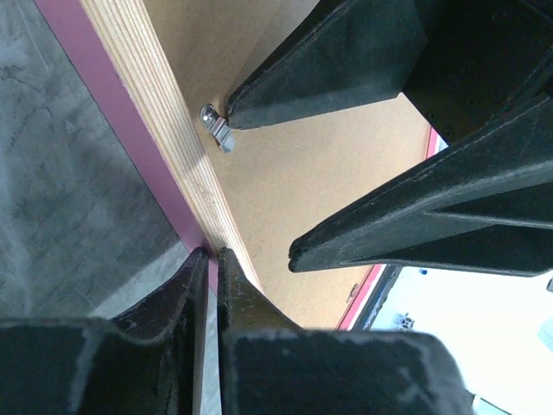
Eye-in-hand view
Operator: How deep is the plain brown backing board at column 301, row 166 relative to the fingertips, in the gripper's pointing direction, in millimeters? Just the number.
Robot: 67
Operator: Does the end effector need a leftward or rightward shift to align with the plain brown backing board?
Robot: right
Operator: Distance, please: fingertips to the metal clip. Measure in millimeters. Just the number.
Robot: 52
